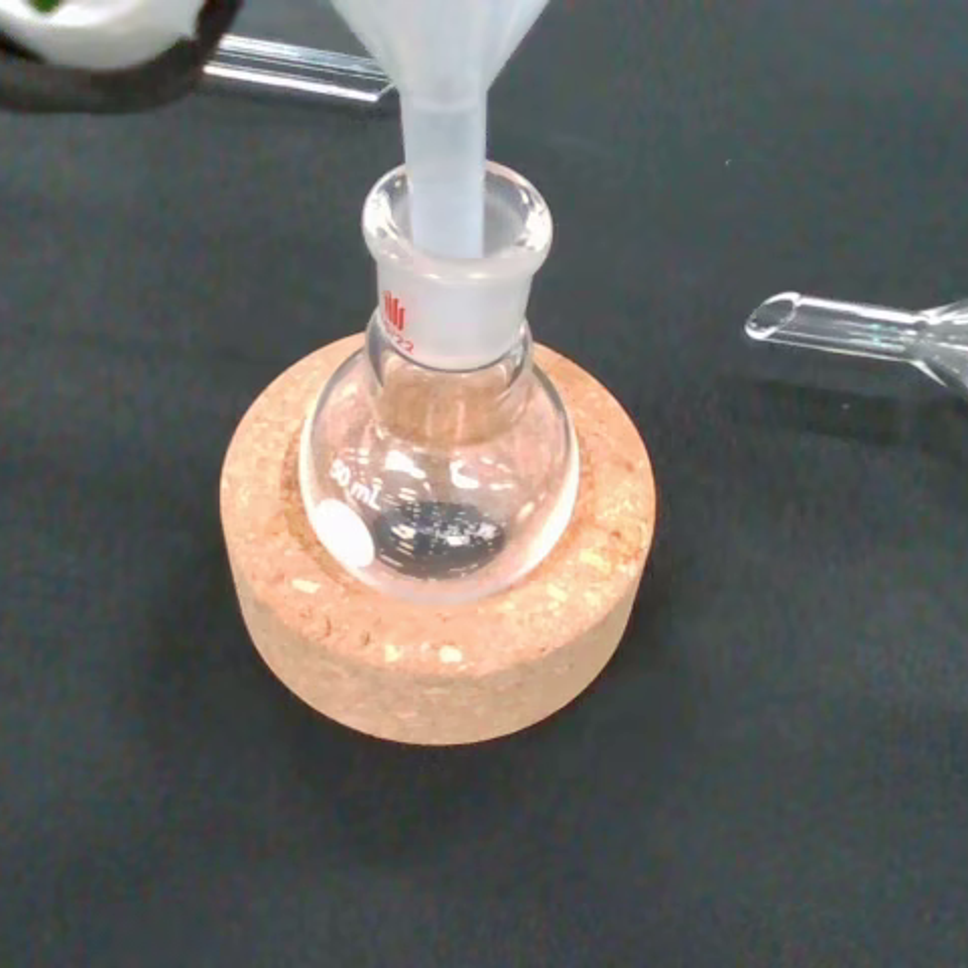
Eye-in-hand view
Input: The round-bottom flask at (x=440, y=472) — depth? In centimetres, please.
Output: 20.1 centimetres.
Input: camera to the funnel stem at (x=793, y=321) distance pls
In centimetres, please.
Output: Around 27.3 centimetres.
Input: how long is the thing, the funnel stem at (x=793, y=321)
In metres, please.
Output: It's 0.036 metres long.
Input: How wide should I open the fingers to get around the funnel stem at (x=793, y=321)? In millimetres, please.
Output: Best guess: 11 millimetres.
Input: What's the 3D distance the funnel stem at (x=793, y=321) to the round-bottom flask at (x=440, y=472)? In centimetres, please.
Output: Somewhere around 11.0 centimetres.
